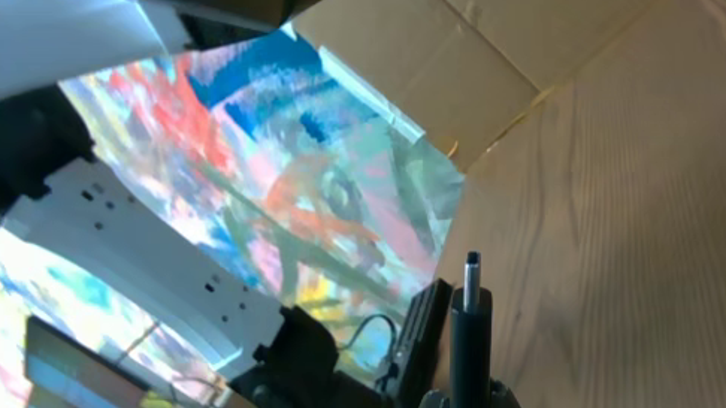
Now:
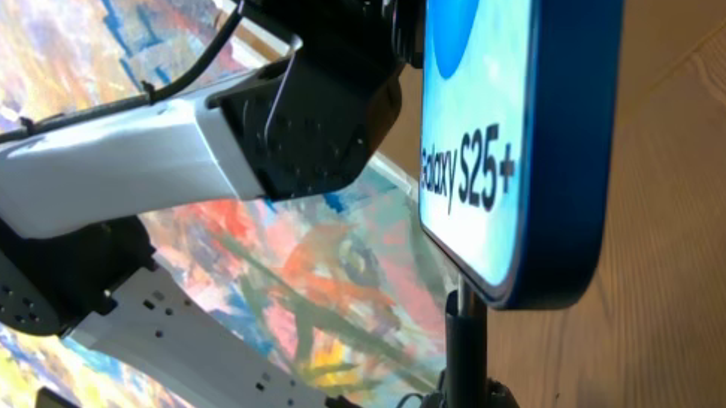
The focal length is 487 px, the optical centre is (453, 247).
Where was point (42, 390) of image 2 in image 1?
[32, 319]
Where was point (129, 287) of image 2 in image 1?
[63, 175]
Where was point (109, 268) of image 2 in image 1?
[41, 153]
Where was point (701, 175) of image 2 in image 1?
[683, 90]
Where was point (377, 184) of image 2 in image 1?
[358, 112]
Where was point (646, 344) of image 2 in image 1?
[608, 259]
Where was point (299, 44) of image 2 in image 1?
moved
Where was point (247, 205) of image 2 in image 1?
[225, 132]
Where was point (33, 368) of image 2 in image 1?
[26, 300]
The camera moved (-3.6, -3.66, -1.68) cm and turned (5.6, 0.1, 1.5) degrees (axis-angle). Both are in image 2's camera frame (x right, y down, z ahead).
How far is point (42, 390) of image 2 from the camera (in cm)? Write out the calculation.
Match in image 1: (32, 319)
Lens distortion: small
Without the rotation = (32, 319) rotated by (-5.6, -0.1, -1.5) degrees = (24, 380)
Shift in x = 24 − 42 = -18 px
Pixels from centre = 24 − 453 = -429 px
Depth = (focal length × move right − pixels from centre × move ahead) / shift = (487 × (-3.6) − (-429) × (-1.68)) / (-18) = (-1753.2 − 720.72) / (-18) = -2473.92 / (-18) = 137.4 cm
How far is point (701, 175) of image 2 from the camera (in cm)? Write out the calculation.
Match in image 1: (683, 90)
Lens distortion: small
Without the rotation = (683, 90) rotated by (-5.6, -0.1, -1.5) degrees = (672, 135)
Shift in y = 135 − 175 = -40 px
Pixels from centre = 135 − 247 = -112 px
Depth = (focal length × move down − pixels from centre × move ahead) / shift = (487 × (-3.66) − (-112) × (-1.68)) / (-40) = (-1782.42 − 188.16) / (-40) = -1970.58 / (-40) = 49.3 cm
